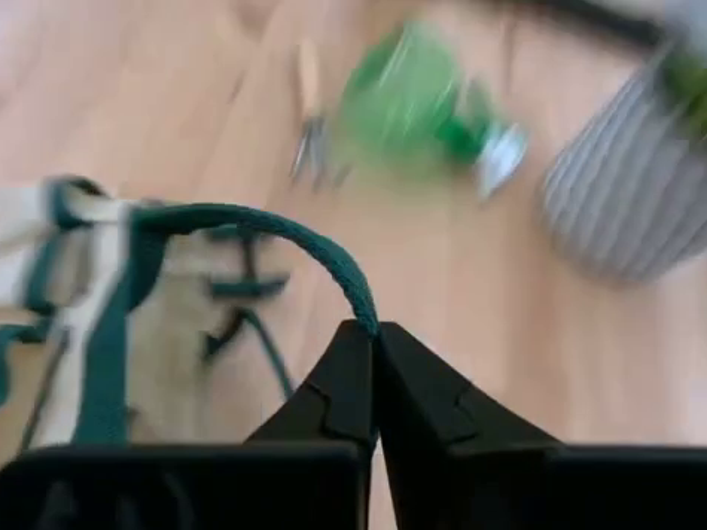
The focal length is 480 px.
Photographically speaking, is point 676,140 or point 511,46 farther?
point 511,46

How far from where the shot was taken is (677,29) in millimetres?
643

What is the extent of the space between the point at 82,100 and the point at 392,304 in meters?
0.262

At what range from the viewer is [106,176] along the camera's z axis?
31.1 centimetres

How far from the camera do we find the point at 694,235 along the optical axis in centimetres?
34.1

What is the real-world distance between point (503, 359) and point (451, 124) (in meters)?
0.179

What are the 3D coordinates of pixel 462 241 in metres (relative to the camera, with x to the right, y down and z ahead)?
(0.083, -0.018, 0.377)

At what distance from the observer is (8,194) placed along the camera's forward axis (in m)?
0.281

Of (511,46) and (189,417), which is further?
(511,46)

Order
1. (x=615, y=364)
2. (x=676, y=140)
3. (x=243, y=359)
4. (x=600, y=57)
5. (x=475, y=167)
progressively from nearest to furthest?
(x=243, y=359)
(x=676, y=140)
(x=615, y=364)
(x=475, y=167)
(x=600, y=57)

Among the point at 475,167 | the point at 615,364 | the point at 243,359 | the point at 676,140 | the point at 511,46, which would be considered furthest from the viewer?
the point at 511,46

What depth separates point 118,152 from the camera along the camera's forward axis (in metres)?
0.322

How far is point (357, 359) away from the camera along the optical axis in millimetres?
84

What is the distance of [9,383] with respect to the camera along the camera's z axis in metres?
0.235

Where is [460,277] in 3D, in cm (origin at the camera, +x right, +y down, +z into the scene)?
(7.8, 0.9, 35.9)

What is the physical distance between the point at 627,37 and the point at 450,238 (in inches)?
16.88

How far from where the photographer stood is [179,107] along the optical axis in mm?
357

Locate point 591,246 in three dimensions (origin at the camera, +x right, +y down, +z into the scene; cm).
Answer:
(18.4, -1.4, 38.3)

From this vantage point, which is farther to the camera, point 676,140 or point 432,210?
point 432,210

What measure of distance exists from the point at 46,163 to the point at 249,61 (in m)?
0.183

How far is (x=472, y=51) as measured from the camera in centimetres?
51.0

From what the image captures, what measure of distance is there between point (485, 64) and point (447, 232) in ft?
0.760

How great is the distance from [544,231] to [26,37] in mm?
431
